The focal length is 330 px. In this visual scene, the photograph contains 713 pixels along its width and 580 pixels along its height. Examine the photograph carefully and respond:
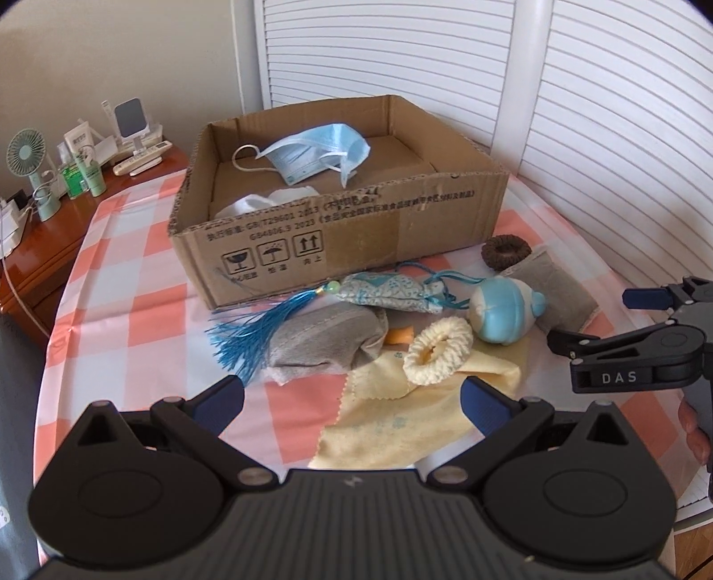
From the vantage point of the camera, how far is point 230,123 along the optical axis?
0.350m

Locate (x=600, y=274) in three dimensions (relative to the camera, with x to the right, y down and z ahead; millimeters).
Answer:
(249, -26, 263)

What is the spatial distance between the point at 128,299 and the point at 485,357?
293 mm

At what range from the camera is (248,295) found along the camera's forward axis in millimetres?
241

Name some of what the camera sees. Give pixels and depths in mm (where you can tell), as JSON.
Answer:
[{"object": "grey pouch", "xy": [325, 344], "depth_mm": 196}, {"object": "yellow cloth", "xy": [401, 424], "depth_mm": 173}, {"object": "cardboard box", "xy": [401, 223], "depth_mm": 235}, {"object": "brown scrunchie", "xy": [506, 252], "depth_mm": 266}, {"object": "blue face mask", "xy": [312, 152], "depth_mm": 333}, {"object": "small fan", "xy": [31, 170]}]

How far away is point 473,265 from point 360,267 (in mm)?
99

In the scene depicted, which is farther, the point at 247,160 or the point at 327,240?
the point at 247,160

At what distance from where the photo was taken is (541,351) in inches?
8.42

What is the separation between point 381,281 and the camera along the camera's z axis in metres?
0.221

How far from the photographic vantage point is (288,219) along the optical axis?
20.3 centimetres

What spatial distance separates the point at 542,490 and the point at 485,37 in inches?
21.44

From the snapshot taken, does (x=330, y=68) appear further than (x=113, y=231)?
Yes

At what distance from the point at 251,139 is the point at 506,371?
0.385 metres

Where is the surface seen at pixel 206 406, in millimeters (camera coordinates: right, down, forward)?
(-50, 36, 102)

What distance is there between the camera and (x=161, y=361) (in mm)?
215

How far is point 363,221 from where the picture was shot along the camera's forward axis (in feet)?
0.732

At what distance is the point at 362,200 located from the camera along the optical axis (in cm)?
21.0

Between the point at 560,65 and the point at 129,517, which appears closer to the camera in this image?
the point at 129,517
